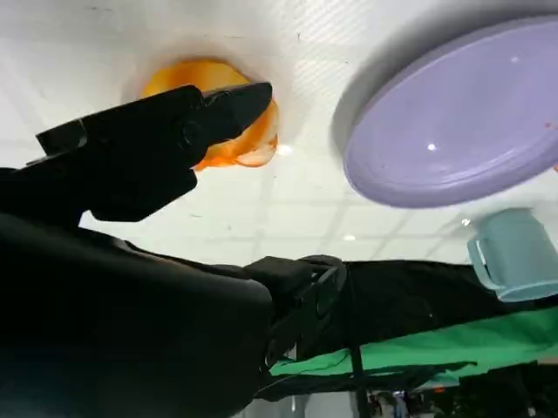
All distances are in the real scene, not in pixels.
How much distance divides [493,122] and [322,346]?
62.0cm

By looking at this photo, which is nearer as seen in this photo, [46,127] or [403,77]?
[403,77]

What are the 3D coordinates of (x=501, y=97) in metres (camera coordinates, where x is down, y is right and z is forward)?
(-0.086, 0.165, 0.251)

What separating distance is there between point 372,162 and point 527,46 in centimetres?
13.1

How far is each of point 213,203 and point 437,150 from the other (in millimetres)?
221

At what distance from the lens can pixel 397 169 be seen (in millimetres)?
316

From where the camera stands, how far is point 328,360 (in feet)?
2.531

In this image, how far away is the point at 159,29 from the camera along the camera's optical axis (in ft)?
0.628

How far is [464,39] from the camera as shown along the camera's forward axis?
186 millimetres

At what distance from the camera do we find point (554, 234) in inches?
19.53

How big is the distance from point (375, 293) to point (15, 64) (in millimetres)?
779

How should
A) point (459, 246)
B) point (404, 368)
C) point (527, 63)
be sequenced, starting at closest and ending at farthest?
point (527, 63) < point (459, 246) < point (404, 368)

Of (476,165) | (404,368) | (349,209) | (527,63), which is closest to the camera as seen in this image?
(527,63)

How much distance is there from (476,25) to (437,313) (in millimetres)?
789

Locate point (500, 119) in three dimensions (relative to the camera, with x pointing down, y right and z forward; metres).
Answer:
(-0.075, 0.178, 0.273)

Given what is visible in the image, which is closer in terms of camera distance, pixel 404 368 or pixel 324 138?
pixel 324 138

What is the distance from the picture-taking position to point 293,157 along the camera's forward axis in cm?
30.3

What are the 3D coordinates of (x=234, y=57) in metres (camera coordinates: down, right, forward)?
(-0.097, -0.028, 0.212)

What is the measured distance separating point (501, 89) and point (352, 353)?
60.9cm

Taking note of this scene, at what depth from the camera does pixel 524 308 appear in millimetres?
902

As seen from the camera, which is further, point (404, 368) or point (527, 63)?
point (404, 368)

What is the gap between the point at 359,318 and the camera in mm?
788

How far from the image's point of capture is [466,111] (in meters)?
0.264
